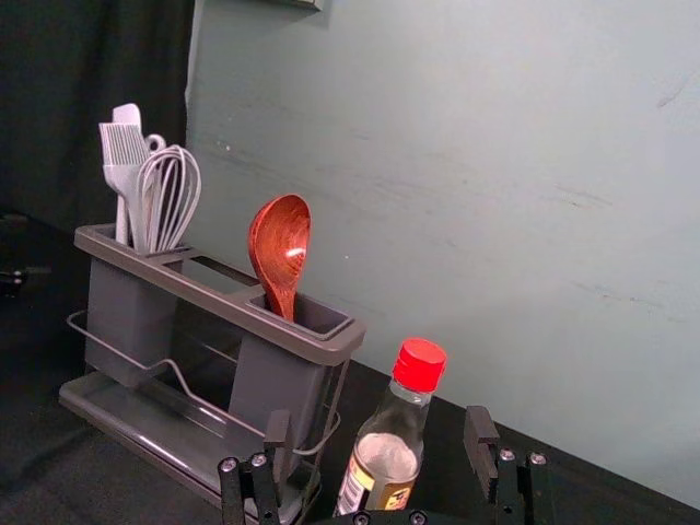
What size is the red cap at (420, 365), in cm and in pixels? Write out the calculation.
True size ≈ 3.3 cm
Endpoints: (412, 390), (428, 341)
Apparent size = √((428 - 412)² + (390 - 341)²) = 52 px
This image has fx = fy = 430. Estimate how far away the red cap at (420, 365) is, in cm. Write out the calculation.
Distance from the camera = focal length · true size / apparent size = 430 · 3.3 / 52 = 27.3 cm
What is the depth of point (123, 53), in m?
0.83
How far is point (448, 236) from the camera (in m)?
0.80
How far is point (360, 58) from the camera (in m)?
0.80
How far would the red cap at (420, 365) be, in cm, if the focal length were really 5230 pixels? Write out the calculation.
Distance from the camera = focal length · true size / apparent size = 5230 · 3.3 / 52 = 331.9 cm
